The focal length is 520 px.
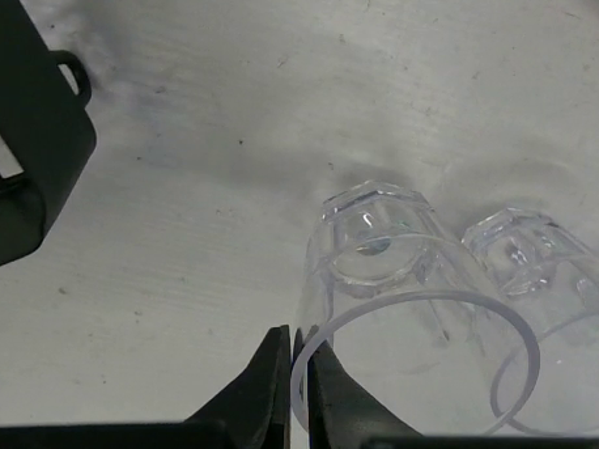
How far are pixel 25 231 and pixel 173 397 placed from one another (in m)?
0.153

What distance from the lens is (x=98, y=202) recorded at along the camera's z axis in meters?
0.192

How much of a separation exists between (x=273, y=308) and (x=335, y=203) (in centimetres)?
5.8

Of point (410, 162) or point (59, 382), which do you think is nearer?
point (410, 162)

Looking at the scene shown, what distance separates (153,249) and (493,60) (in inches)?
5.62

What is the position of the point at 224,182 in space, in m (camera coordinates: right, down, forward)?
(-0.028, -0.015, 0.192)

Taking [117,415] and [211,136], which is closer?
[211,136]

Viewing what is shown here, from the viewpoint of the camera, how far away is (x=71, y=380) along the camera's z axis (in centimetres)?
24.0

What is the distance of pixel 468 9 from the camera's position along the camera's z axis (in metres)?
0.168

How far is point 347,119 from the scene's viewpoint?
184mm

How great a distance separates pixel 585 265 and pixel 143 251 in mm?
184

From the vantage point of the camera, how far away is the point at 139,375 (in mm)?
242

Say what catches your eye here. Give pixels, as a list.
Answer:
- clear glass cup (395, 280)

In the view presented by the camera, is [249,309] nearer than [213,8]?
No

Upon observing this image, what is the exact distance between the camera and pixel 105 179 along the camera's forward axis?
7.37 inches

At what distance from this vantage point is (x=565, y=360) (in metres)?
0.243

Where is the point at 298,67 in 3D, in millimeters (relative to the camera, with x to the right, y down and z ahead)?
(0, -51, 173)

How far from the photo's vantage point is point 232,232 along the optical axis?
0.204 meters
